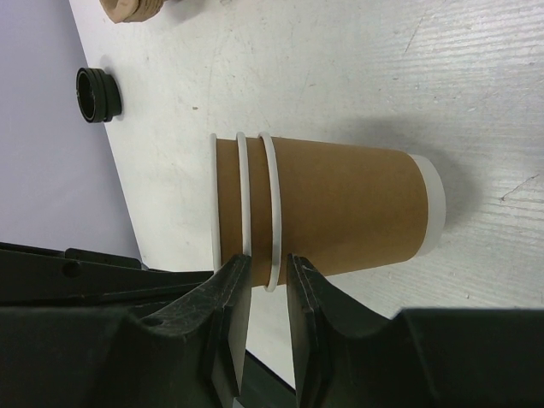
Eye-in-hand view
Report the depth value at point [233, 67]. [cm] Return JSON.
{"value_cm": 31.6}
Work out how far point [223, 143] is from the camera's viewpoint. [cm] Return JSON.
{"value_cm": 16.2}
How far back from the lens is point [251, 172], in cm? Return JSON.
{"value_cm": 15.2}
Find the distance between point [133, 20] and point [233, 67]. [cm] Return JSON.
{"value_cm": 10.7}
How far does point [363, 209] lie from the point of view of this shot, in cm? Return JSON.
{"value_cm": 16.4}
